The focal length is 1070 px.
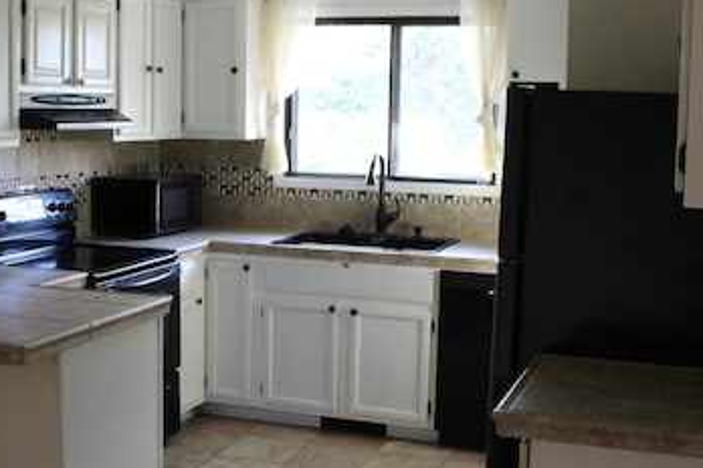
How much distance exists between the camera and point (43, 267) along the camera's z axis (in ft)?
14.1

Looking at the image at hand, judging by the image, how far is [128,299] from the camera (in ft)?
11.5

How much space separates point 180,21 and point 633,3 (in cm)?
257

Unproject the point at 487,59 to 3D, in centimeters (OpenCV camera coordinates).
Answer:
(64, -83, 508)

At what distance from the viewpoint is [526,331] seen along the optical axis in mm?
3049

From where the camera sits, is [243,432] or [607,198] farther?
[243,432]

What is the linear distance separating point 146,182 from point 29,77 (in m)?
1.05

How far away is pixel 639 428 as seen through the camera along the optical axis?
234 cm

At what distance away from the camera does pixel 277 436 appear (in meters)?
5.00

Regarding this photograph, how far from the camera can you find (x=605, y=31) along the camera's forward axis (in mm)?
3592

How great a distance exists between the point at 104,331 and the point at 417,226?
2416 mm

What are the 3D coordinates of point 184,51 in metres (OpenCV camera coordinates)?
(-0.85, -0.94, 5.43)

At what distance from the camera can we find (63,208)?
4889 mm

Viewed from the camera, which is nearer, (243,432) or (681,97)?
(681,97)

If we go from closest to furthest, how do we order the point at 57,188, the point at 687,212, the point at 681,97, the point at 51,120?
the point at 681,97
the point at 687,212
the point at 51,120
the point at 57,188

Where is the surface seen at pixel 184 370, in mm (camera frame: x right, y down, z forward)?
(-777, 635, 4939)

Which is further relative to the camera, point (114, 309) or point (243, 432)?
point (243, 432)

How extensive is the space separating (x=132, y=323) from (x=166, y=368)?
54.8 inches

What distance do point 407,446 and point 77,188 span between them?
2.01 metres

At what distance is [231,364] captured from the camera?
5.14 m

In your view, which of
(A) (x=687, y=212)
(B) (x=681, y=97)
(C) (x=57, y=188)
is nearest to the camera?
(B) (x=681, y=97)

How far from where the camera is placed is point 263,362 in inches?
200

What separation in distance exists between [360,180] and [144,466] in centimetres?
230
